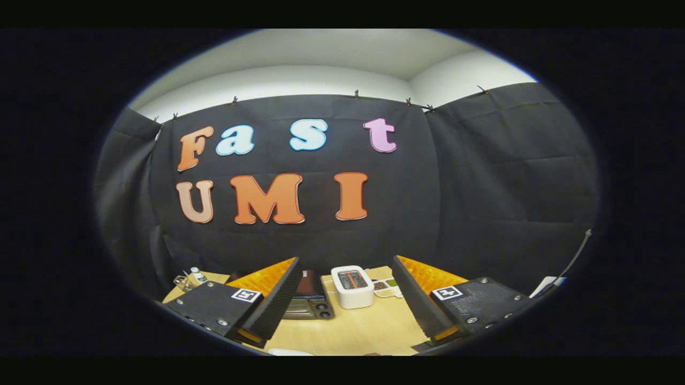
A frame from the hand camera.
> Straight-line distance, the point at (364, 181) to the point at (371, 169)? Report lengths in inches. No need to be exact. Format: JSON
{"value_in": 3}
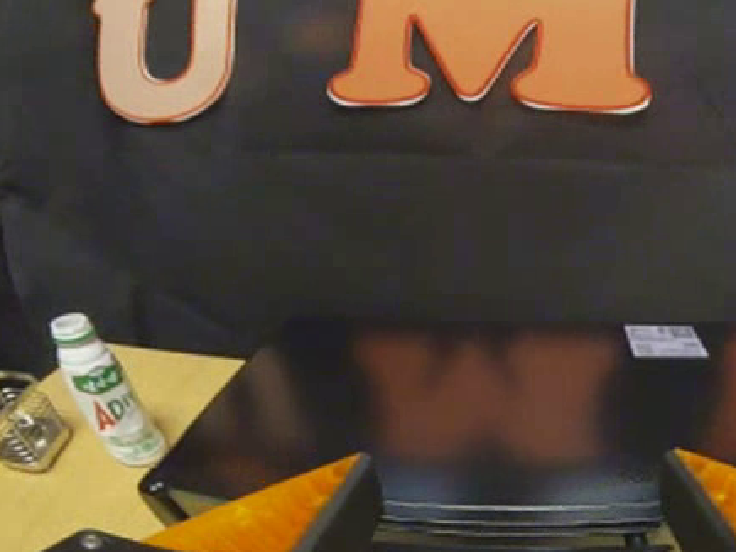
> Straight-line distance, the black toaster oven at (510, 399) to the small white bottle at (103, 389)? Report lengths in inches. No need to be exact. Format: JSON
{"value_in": 15}
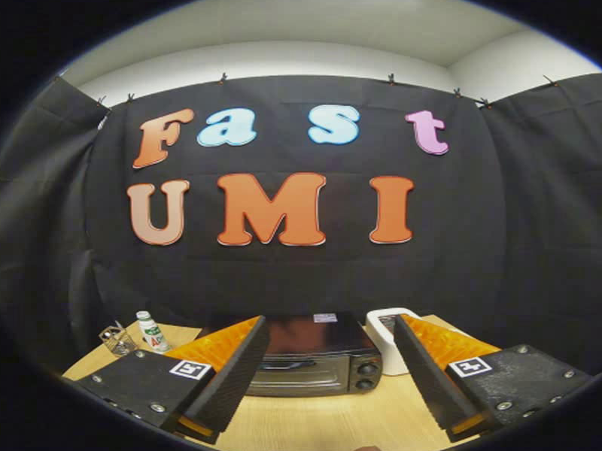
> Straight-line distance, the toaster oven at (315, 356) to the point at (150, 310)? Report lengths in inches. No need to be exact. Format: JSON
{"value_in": 37}
